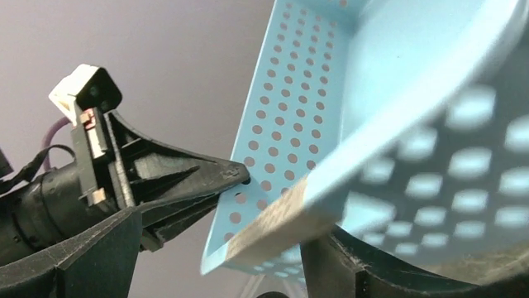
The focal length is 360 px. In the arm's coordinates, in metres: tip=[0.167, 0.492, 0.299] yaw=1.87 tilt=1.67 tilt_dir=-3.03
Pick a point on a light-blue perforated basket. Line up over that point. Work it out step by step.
Light-blue perforated basket: at (412, 105)
Going straight down, the gripper lands at: (247, 225)
Offset right in the picture ≈ 0.083 m
Offset up in the picture ≈ -0.039 m (measured in the arm's xy plane; from this camera angle, the point appears above the landing spot)
Picture right, in the arm's axes = (cos(yaw), sin(yaw)) = (cos(1.87), sin(1.87)) = (-0.295, 0.956)
Picture up, in the arm's axes = (-sin(yaw), cos(yaw)) = (-0.956, -0.295)
Move = offset right × picture right + offset up × picture up = 0.083 × (-0.295, 0.956) + (-0.039) × (-0.956, -0.295) = (0.013, 0.091) m
New position = tip + move = (0.167, 0.492) + (0.013, 0.091) = (0.180, 0.583) m
Length of the move = √(0.013² + 0.091²) = 0.092 m
Lined up before moving (within 0.02 m)? 0.092 ≥ 0.02, so no
